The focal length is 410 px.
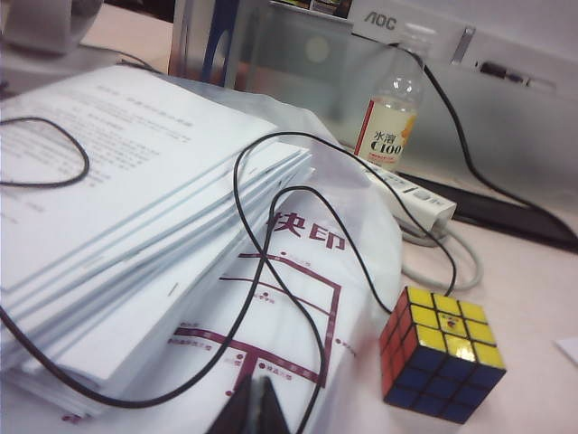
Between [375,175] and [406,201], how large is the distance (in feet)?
0.166

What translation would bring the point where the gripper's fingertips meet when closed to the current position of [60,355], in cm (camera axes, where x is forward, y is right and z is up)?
(8.2, -9.2, -2.1)

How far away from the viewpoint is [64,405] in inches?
7.14

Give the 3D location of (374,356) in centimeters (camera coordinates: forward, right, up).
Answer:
(30.3, 5.7, -10.2)

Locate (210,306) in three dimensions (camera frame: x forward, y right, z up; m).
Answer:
(0.266, -0.056, -0.057)

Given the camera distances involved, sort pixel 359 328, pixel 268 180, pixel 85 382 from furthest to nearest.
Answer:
pixel 268 180, pixel 359 328, pixel 85 382

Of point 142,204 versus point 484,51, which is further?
point 484,51

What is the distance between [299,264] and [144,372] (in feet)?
0.461

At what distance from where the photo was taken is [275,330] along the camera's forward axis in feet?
0.866

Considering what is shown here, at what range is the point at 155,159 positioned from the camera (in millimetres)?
309

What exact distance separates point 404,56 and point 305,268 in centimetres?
32.2

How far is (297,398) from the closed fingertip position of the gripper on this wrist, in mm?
151

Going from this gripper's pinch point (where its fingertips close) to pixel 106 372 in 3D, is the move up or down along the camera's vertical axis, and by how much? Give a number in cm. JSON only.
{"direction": "down", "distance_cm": 2.8}

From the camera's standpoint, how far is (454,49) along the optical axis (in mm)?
731

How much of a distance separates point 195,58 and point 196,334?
16.41 inches

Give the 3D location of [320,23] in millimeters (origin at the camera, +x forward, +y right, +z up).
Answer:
(568, 32, 269)

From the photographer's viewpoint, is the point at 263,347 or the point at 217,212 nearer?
the point at 263,347

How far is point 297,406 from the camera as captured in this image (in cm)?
22.8

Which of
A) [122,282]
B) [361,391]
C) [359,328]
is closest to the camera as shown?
[122,282]

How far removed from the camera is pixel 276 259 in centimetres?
31.9

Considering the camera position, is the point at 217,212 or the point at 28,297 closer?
the point at 28,297

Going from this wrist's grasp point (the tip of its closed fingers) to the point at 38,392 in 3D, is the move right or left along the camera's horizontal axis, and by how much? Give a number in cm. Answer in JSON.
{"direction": "left", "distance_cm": 10.2}

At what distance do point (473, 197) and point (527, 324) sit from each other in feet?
0.855

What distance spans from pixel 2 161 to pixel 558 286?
20.77 inches

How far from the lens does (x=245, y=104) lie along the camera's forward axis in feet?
1.514

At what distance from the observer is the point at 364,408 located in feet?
0.867

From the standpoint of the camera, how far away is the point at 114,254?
0.218 metres
